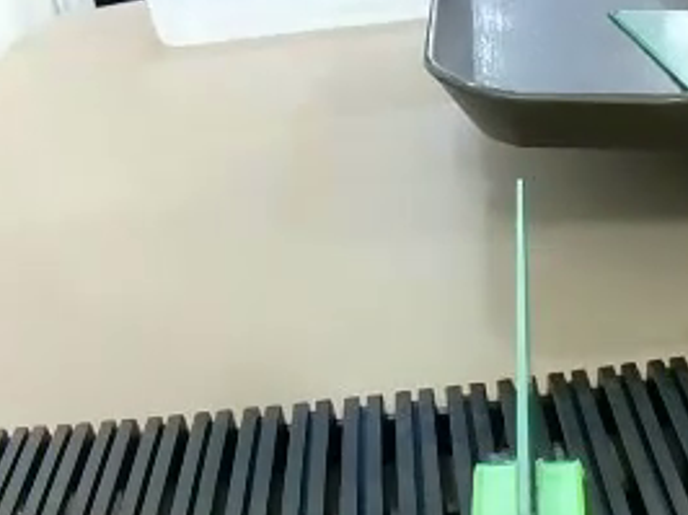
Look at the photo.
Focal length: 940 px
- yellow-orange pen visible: no
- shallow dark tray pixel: (544, 55)
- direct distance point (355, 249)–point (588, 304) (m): 0.11
